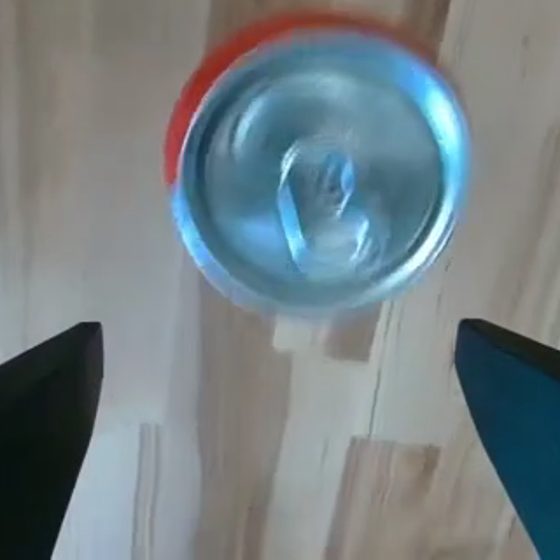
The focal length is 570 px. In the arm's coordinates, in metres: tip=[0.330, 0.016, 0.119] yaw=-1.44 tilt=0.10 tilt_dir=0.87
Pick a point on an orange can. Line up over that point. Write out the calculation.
Orange can: at (317, 160)
Spot straight below the gripper: (280, 211)
Gap right in the image ≈ 0.006 m
Gap up in the image ≈ 0.036 m
Image right, in the arm's axes = (cos(yaw), sin(yaw)) = (cos(-1.44), sin(-1.44)) = (0.130, -0.991)
Image up, in the arm's axes = (-sin(yaw), cos(yaw)) = (0.991, 0.130)
Move = gap right × image right + gap up × image up = 0.006 × (0.130, -0.991) + 0.036 × (0.991, 0.130) = (0.036, -0.001) m
New position = tip + move = (0.330, 0.016) + (0.036, -0.001) = (0.366, 0.015) m
Distance to move = √(0.036² + (-0.001)²) = 0.036 m
Lined up already (within 0.02 m)? 0.036 ≥ 0.02, so no
